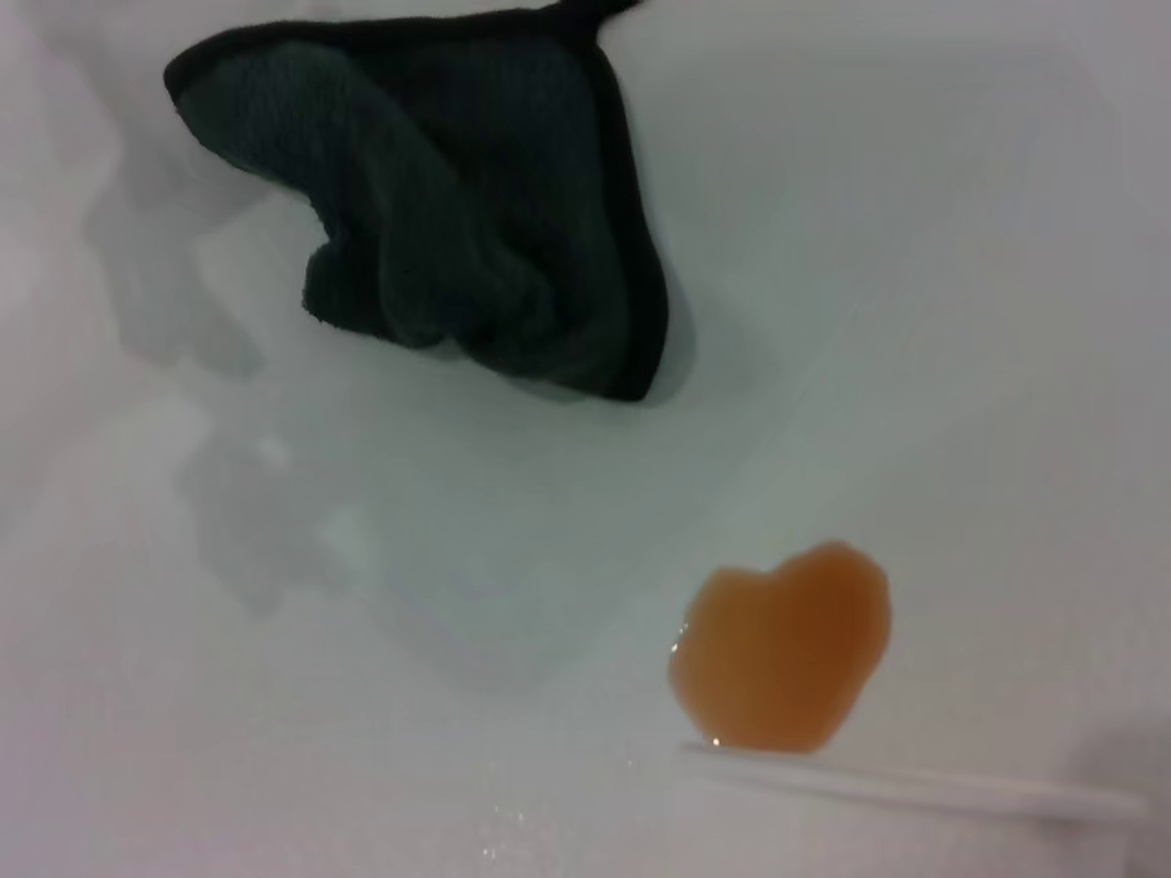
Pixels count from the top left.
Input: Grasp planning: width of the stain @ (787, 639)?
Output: 0.038 m
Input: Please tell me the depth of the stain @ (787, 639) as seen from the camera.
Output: 0.227 m
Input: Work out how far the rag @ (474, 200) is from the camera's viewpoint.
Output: 0.256 m
